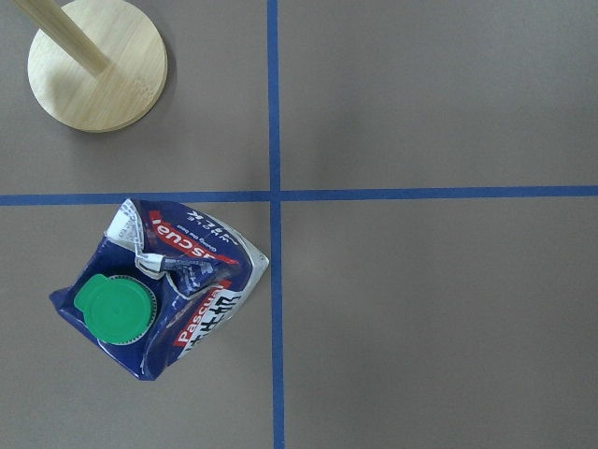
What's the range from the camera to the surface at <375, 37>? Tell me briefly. Roughly 42.0cm.
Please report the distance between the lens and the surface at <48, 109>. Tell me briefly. 40.0cm from the camera.
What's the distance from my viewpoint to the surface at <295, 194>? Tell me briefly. It's about 41.1cm away.
